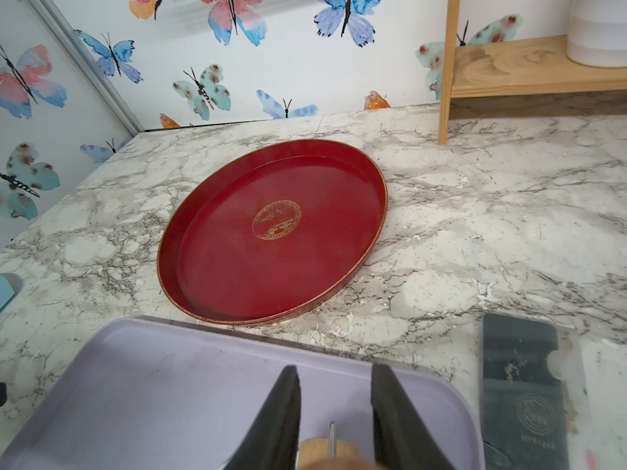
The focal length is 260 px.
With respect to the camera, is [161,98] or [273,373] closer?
[273,373]

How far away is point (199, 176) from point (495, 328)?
49.5 cm

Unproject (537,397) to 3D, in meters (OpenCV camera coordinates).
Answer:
(0.158, 0.107, 0.176)

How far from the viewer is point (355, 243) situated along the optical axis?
304mm

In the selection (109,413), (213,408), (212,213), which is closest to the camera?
(213,408)

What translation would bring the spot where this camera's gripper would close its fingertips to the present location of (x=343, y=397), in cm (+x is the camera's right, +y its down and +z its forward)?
(1.7, 7.1, 11.4)

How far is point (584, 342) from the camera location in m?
0.190

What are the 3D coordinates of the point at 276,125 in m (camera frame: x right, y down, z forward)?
(-0.077, -0.216, 0.563)

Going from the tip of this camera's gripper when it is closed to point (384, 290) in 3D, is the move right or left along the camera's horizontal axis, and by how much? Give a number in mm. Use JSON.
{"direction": "right", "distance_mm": 66}

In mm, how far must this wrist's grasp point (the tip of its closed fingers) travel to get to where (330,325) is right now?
162

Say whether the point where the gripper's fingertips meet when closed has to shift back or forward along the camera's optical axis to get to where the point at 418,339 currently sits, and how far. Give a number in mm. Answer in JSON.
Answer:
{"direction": "forward", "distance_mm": 130}

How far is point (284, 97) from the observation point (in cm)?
57.8

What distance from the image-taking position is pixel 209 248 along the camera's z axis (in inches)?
14.36

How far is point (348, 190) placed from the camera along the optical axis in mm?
365

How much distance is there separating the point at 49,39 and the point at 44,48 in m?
0.024

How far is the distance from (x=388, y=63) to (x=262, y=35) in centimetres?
24.7

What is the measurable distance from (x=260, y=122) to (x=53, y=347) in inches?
18.99

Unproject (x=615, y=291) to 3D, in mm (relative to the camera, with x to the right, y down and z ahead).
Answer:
(256, 45, 206)

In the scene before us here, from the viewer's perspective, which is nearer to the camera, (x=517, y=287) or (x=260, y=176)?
(x=517, y=287)

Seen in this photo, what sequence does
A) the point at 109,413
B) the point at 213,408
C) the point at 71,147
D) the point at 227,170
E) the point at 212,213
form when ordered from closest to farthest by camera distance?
the point at 213,408 < the point at 109,413 < the point at 212,213 < the point at 227,170 < the point at 71,147

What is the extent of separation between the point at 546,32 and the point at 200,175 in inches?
23.94

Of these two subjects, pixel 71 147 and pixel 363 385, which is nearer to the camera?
pixel 363 385

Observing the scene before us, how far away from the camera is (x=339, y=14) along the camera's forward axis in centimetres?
44.9

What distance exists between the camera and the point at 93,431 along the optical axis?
0.248 meters

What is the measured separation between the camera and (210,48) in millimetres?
557

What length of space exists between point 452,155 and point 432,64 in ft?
0.639

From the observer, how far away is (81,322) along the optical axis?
34.0 cm
